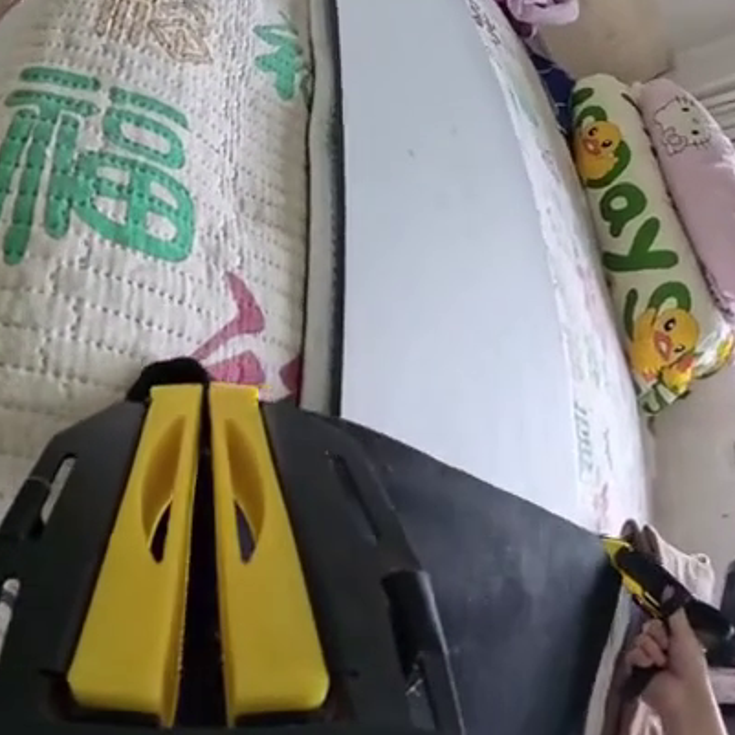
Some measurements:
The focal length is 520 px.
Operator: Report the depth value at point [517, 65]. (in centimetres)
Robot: about 146.2 cm
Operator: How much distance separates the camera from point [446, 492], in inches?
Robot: about 11.7 in
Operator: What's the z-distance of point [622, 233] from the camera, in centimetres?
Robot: about 163.6 cm
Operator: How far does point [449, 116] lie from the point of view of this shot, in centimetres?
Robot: about 60.0 cm
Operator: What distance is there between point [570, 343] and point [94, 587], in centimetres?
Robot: about 88.9 cm
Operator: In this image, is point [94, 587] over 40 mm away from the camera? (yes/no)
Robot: yes
